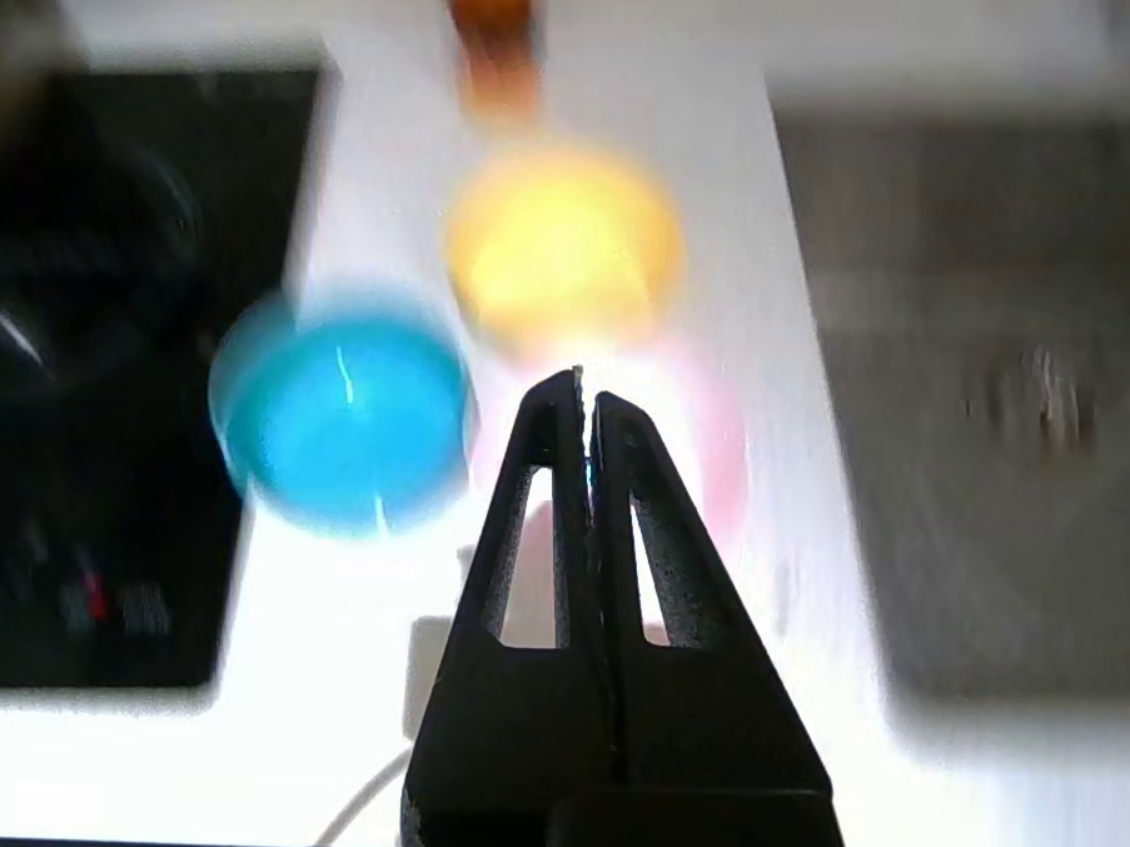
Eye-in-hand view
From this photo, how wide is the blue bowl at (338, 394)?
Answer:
around 11.6 centimeters
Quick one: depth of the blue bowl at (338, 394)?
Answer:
around 41.1 centimeters
